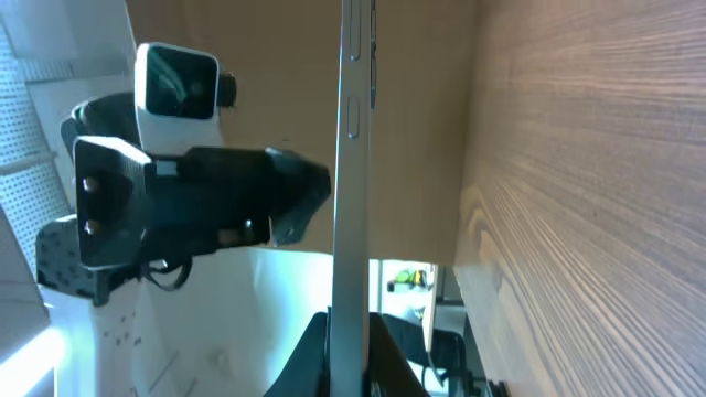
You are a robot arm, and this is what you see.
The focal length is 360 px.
Operator: Can you tell if the point at (415, 283) is closer to the camera than the point at (253, 222)?
A. Yes B. No
Robot: B.
Operator: Along the viewing direction, how far away is the point at (496, 256)?
A. 495 millimeters B. 162 millimeters C. 865 millimeters D. 283 millimeters
Robot: A.
Operator: Now determine: the point at (107, 347) or the point at (341, 229), which is farther from the camera?
A. the point at (107, 347) B. the point at (341, 229)
Robot: A.
Operator: Which one is more distant from the lens: the point at (59, 20) or the point at (79, 271)?
A. the point at (59, 20) B. the point at (79, 271)
Robot: A.
Operator: What's the distance between the point at (59, 20) and the point at (79, 271)?
A. 2647 millimeters B. 1431 millimeters
Robot: A.
